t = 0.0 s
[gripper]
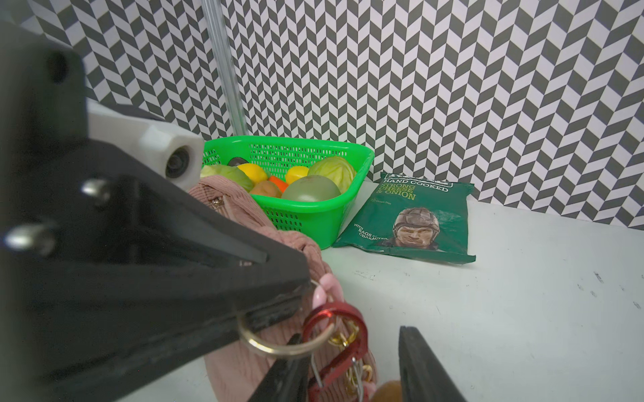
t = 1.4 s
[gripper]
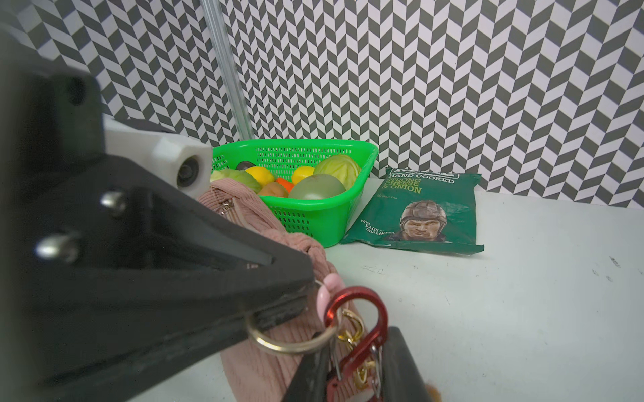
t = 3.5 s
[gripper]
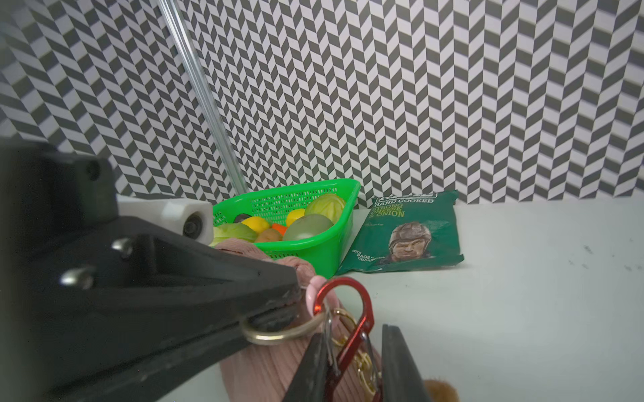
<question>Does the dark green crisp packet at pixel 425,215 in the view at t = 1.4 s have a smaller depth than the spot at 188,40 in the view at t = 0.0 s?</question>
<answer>Yes.</answer>
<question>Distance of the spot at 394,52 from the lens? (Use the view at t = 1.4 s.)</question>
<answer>427 millimeters.</answer>
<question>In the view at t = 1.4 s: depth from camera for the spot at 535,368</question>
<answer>196 millimeters.</answer>
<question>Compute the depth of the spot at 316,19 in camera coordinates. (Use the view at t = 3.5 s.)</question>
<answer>463 millimeters.</answer>
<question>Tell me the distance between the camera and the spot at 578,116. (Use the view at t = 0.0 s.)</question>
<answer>360 millimeters.</answer>
